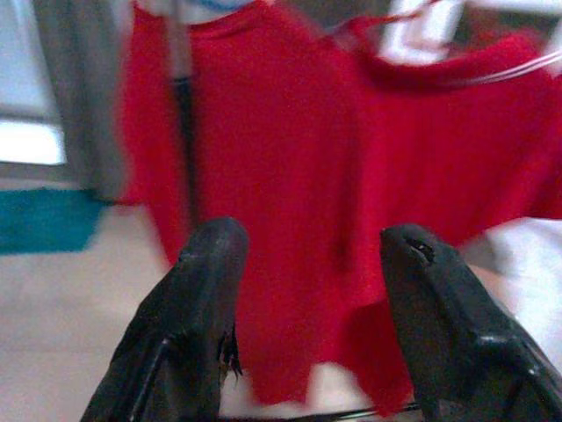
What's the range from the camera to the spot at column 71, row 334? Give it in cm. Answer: It's about 84.5 centimeters away.
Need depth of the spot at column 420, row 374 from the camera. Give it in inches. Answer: I'd say 2.9 inches.
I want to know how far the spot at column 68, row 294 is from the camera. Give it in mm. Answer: Its depth is about 907 millimeters.
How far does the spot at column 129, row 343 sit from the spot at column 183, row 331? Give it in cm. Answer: About 1.0 centimeters apart.
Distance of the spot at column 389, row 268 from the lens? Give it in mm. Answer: It's roughly 94 millimeters from the lens.
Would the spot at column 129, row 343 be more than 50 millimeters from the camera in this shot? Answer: Yes.
